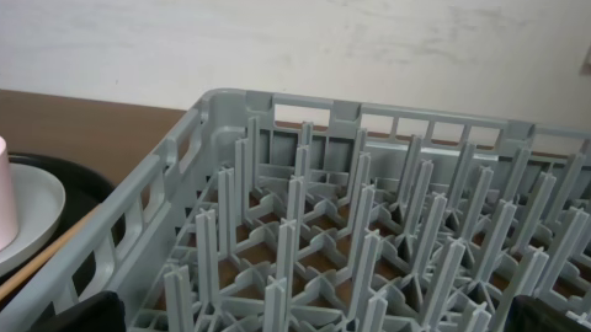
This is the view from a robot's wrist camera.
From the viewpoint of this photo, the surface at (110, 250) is 24.3 centimeters away.
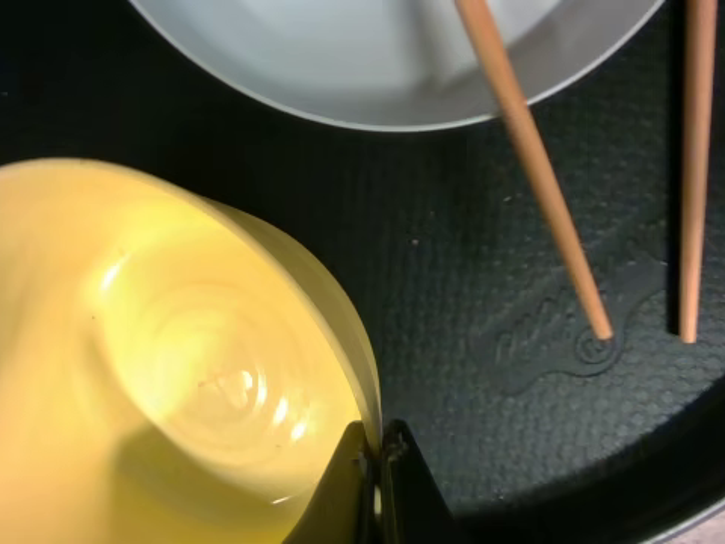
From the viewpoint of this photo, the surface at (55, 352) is 14.3 centimeters away.
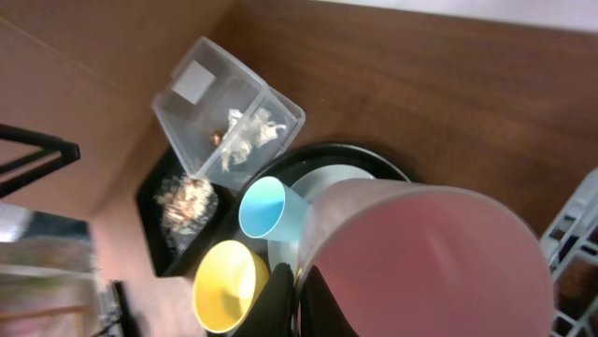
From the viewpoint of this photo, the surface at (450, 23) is 41.9 centimeters away.
